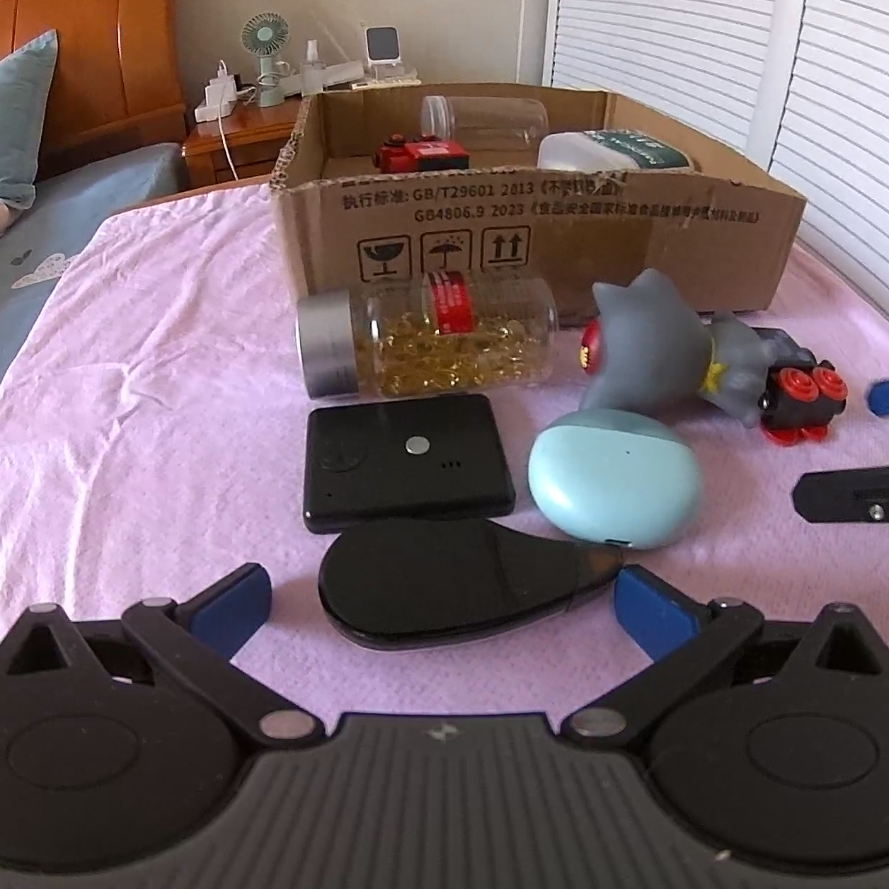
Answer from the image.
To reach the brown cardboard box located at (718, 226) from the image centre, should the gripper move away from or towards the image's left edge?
Away from
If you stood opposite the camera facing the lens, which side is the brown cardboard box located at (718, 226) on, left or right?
Left
